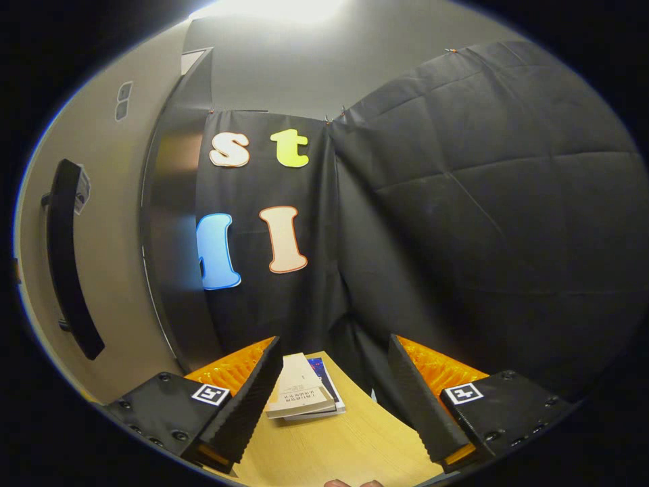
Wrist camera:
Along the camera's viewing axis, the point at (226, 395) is 0.06 metres out.
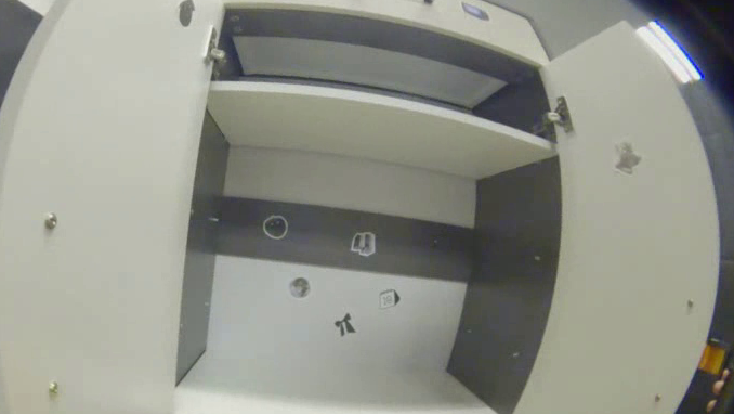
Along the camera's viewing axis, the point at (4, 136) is 0.08 metres out.
